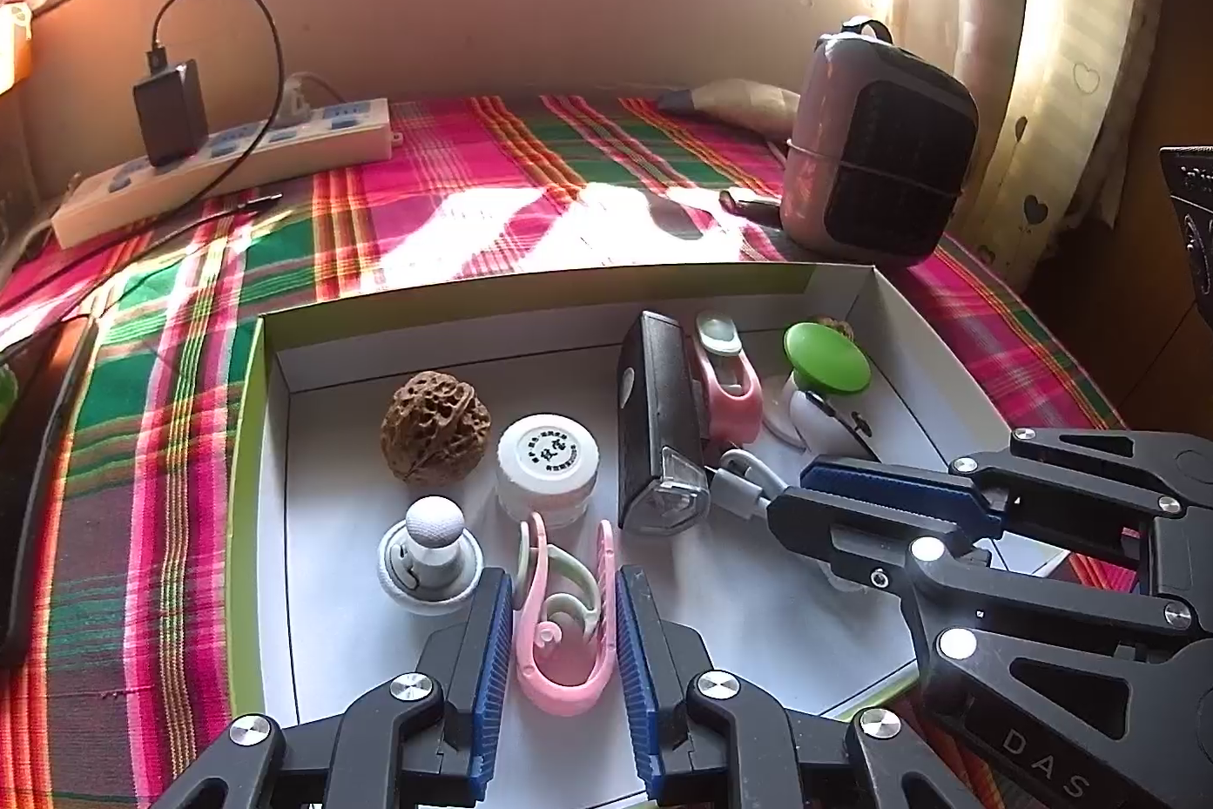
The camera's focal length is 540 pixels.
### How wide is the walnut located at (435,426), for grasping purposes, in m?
Approx. 0.028 metres.

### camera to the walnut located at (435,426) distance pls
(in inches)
Approx. 5.3 inches.

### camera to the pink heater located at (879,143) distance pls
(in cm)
Approx. 20.6 centimetres.

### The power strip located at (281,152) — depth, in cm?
Approx. 26.4 centimetres.

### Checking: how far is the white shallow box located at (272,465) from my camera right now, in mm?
Approx. 136 millimetres.

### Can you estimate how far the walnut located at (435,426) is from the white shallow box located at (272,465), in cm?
Approx. 5.1 centimetres.

